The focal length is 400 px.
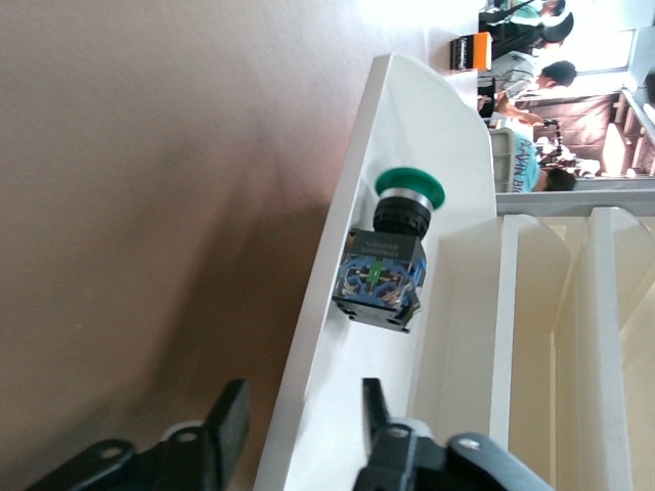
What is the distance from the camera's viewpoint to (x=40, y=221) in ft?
0.456

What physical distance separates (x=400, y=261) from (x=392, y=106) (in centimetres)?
12.5

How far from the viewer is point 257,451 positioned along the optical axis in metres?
0.267

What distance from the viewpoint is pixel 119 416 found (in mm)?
172

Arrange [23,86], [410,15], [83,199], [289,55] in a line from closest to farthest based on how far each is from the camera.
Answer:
[23,86]
[83,199]
[289,55]
[410,15]

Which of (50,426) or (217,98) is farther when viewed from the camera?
(217,98)

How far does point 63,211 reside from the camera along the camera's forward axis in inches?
5.75

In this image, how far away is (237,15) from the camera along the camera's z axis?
0.747ft

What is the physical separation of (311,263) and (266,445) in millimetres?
181

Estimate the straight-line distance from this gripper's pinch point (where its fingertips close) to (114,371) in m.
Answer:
0.083

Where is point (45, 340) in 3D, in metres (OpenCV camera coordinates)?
(-0.104, 0.033, 0.143)

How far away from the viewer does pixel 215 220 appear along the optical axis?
0.221 metres

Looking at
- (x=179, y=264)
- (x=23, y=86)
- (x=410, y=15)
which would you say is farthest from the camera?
(x=410, y=15)

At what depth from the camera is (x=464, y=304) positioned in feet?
1.092

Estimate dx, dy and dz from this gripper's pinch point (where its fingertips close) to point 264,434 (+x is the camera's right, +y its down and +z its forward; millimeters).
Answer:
(-36, 66, 111)

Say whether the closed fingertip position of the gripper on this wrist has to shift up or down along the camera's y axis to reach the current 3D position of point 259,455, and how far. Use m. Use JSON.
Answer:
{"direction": "down", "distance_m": 0.078}

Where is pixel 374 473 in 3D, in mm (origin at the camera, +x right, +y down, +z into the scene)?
(10, 51, 90)

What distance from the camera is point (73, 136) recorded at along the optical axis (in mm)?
148

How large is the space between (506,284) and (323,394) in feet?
0.599

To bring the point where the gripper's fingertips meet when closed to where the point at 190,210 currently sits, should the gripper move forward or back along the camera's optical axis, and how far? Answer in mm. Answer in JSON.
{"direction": "forward", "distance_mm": 40}

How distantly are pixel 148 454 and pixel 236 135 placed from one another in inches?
6.87

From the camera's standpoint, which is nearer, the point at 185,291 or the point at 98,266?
the point at 98,266

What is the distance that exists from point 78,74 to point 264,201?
130mm

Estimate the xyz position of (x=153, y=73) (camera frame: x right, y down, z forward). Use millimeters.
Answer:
(-80, -80, 178)

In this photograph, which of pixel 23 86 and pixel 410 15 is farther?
pixel 410 15

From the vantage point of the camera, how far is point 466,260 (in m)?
0.349

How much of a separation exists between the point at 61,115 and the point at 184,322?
0.108m
